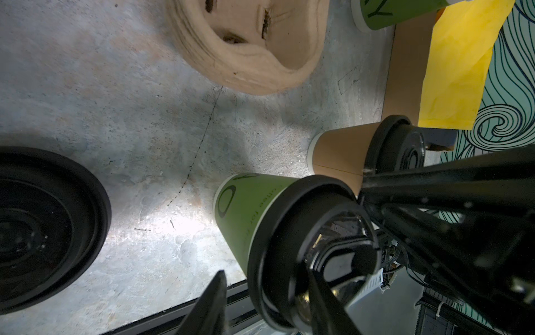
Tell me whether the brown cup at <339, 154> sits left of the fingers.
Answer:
no
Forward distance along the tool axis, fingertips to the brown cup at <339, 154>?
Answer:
12.4 cm
